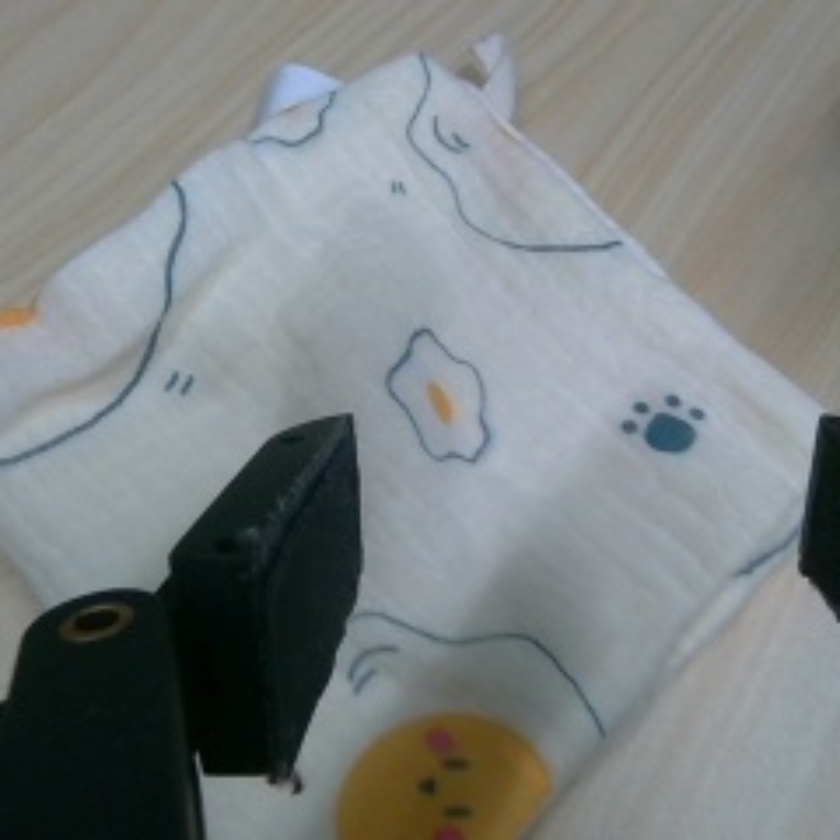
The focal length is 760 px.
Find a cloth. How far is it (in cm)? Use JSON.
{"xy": [376, 271], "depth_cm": 17.2}
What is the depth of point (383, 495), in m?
0.150
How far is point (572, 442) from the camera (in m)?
0.164
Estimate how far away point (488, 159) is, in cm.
18.9
